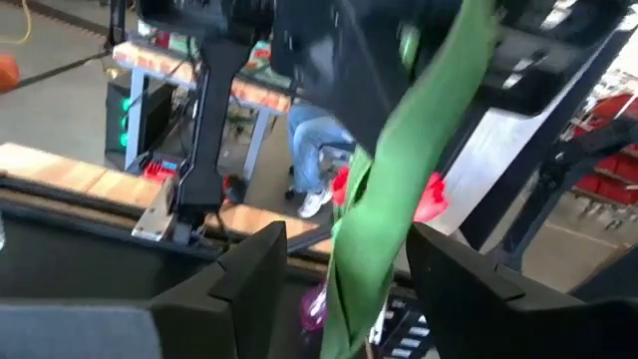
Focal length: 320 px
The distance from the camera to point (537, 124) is 218.8 cm.
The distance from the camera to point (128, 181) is 68.3 cm.
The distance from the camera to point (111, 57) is 348.9 cm.
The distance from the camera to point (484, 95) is 14.8 cm.
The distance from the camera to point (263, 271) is 7.5 cm.
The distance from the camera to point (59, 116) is 230.4 cm.
